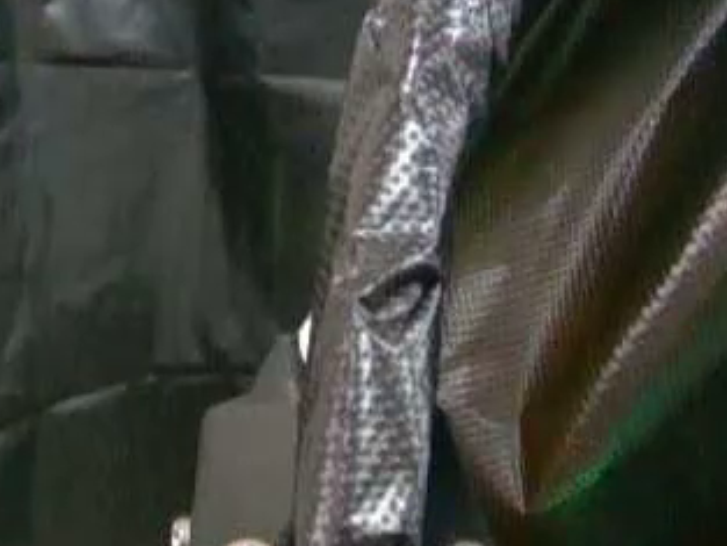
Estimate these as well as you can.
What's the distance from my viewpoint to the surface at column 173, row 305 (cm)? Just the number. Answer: 39.5
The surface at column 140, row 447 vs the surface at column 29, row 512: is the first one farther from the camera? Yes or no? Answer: yes
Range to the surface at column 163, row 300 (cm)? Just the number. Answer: 39.1
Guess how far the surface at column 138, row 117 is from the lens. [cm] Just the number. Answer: 36.7
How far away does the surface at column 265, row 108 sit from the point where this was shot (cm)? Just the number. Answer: 38.3
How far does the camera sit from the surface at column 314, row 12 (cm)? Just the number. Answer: 37.5
